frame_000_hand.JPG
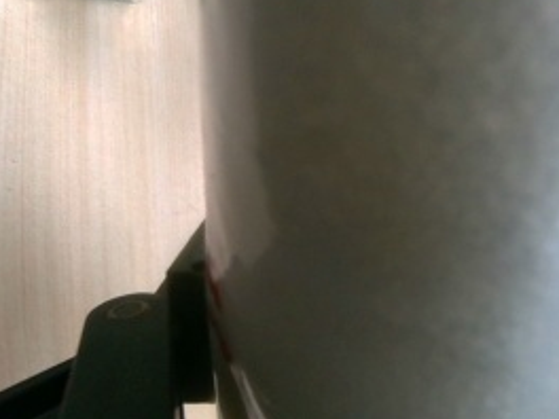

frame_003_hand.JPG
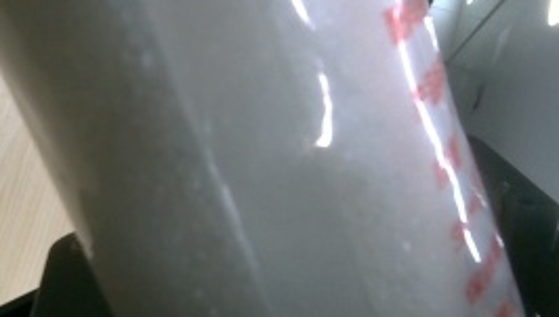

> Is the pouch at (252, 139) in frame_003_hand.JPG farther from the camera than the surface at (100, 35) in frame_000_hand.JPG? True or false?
false
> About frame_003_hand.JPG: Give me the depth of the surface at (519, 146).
356.6 centimetres
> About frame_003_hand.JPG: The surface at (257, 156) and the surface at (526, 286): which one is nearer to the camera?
the surface at (257, 156)
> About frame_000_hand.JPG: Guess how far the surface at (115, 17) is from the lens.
19.4 centimetres
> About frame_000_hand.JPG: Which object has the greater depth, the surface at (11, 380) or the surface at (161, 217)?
the surface at (161, 217)
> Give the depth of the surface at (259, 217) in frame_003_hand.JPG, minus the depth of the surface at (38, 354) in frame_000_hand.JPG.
-11.8 centimetres
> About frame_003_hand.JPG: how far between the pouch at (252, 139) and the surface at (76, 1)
2.2 centimetres
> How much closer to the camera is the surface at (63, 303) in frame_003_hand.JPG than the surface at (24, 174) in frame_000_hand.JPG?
10.0 centimetres
